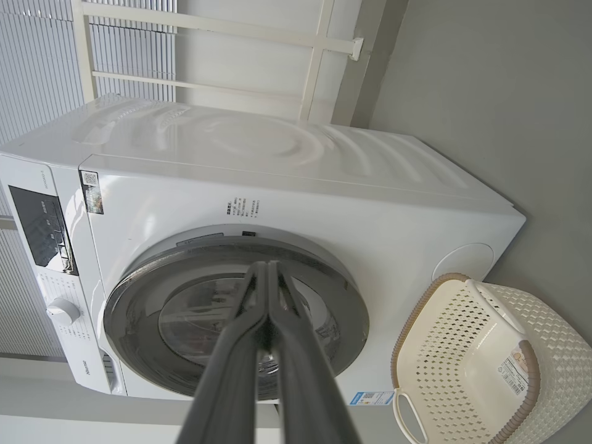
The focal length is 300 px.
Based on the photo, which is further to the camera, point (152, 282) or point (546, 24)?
point (546, 24)

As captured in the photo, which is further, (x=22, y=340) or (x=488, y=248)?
(x=22, y=340)

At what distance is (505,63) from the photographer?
0.654 m

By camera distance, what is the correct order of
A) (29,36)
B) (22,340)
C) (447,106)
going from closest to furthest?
1. (447,106)
2. (29,36)
3. (22,340)

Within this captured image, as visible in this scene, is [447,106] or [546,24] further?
[447,106]

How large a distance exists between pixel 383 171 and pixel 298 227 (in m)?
0.231

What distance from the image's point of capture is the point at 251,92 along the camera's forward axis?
134.4 centimetres

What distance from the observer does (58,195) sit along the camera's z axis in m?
0.402

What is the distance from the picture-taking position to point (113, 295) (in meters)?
0.446

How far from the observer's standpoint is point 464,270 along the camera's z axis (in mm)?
569

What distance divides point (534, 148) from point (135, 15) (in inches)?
51.37

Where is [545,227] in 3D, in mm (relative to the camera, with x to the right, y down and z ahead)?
(399, 10, 528)

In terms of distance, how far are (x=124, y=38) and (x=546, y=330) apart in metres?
1.567

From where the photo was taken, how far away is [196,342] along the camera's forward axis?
0.621m

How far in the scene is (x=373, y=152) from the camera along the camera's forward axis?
71.8cm

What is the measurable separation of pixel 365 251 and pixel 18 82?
161.0 cm

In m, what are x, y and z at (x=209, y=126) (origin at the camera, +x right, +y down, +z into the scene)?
(-0.191, -0.209, 0.656)

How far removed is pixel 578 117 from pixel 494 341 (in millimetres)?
387

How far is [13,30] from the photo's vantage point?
1.093 metres

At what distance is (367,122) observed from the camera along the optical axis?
123.5 centimetres

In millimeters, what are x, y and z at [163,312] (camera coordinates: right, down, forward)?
(-249, 169, 527)

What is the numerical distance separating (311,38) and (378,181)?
3.043 feet

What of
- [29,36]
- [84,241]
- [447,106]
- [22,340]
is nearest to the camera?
[84,241]
